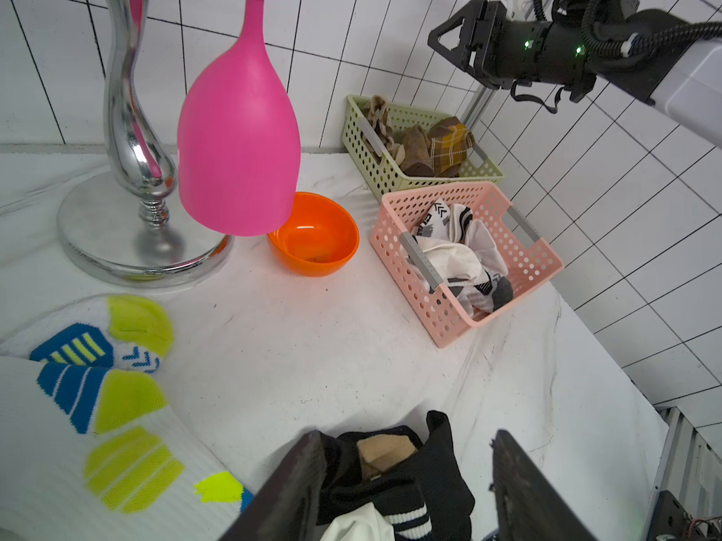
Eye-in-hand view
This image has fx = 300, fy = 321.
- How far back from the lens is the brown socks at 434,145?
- Approx. 583 millimeters.
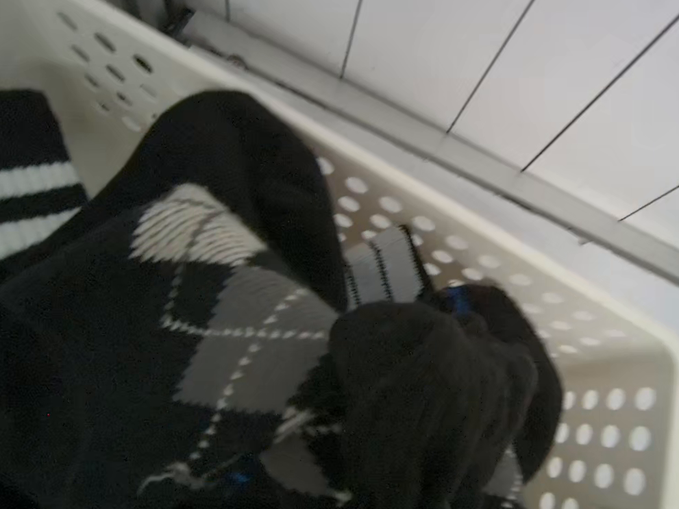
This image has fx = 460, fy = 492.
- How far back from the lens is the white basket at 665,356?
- Approx. 168 millimeters.
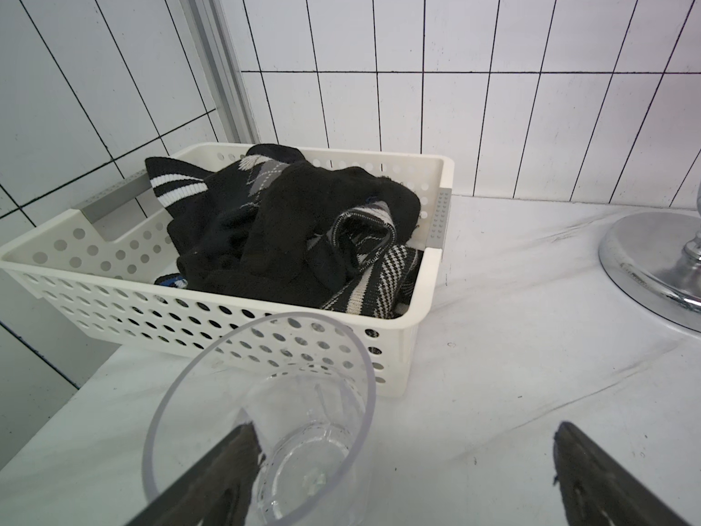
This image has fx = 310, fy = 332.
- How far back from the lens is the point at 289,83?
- Approx. 422 millimeters.
